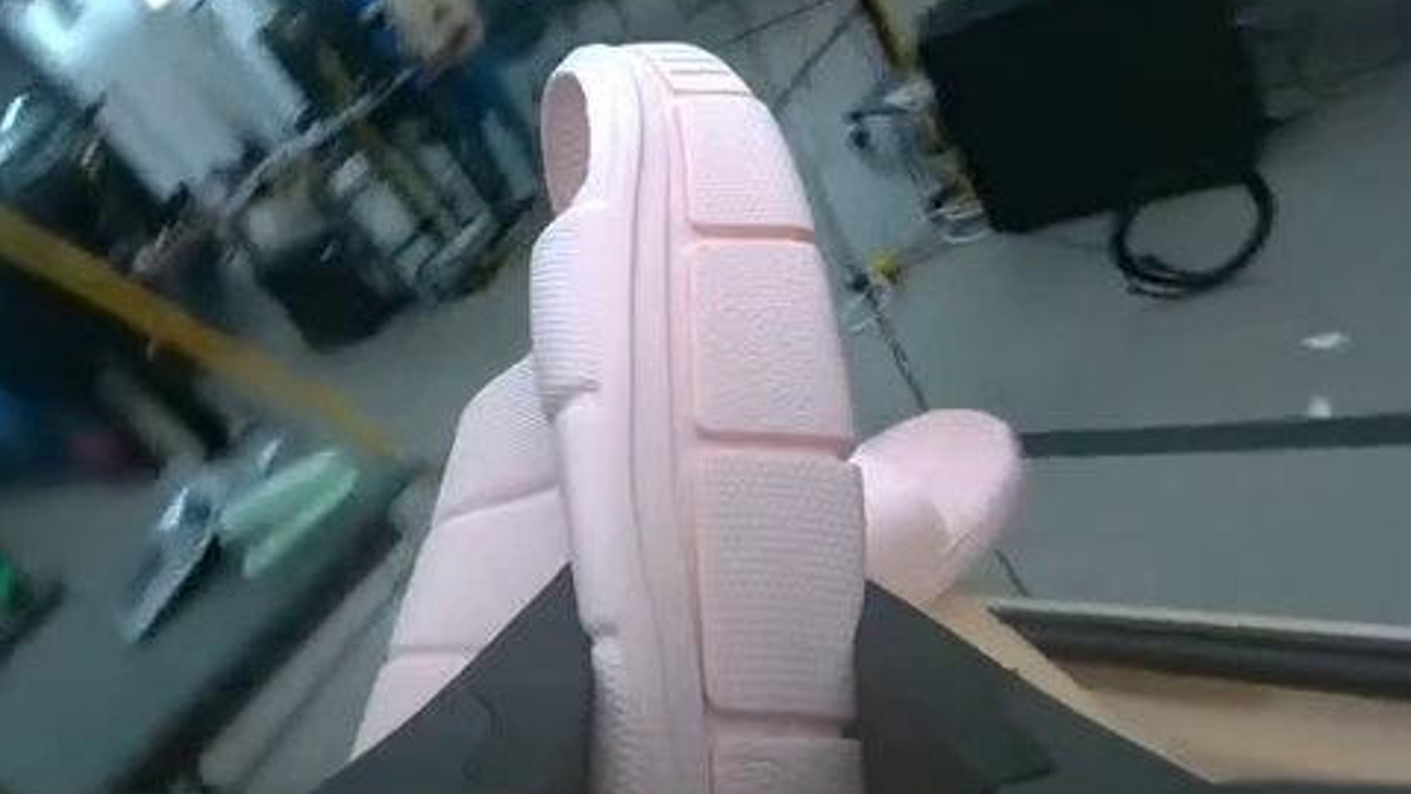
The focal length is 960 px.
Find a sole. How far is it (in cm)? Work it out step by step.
Position in the image: (680, 313)
Edges: (566, 507), (859, 485)
Size in pixels = √((859 - 566)² + (507 - 485)²) = 294 px
Actual size ≈ 2.8 cm
Depth = focal length · actual size / size in pixels = 960 · 2.8 / 294 = 9.1 cm
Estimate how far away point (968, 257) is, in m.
2.516
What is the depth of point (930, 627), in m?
0.086
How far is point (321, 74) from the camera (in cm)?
457.2
